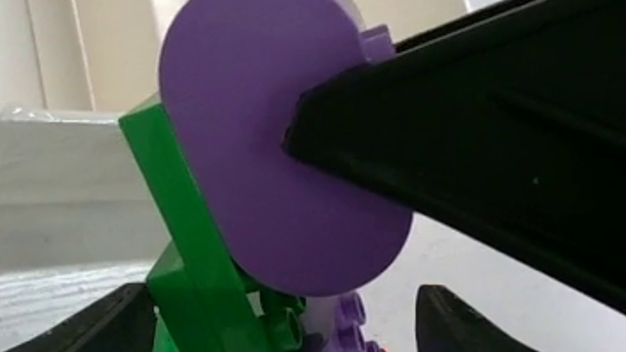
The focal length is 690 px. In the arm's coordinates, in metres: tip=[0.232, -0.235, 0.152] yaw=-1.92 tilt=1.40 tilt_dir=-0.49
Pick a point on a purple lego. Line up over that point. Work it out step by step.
Purple lego: at (259, 38)
Spot straight below the gripper: (293, 299)
Error right in the picture ≈ -0.032 m
Error up in the picture ≈ 0.031 m
Picture right, in the arm's axes = (cos(yaw), sin(yaw)) = (cos(-1.92), sin(-1.92)) = (-0.342, -0.940)
Picture up, in the arm's axes = (-sin(yaw), cos(yaw)) = (0.940, -0.342)
Move = error right · picture right + error up · picture up = -0.032 · (-0.342, -0.940) + 0.031 · (0.940, -0.342) = (0.040, 0.019) m
Target = tip + move = (0.232, -0.235) + (0.040, 0.019) = (0.272, -0.216) m
Length of the move = √(0.040² + 0.019²) = 0.044 m
Lined up already (within 0.02 m)? 0.044 ≥ 0.02, so no
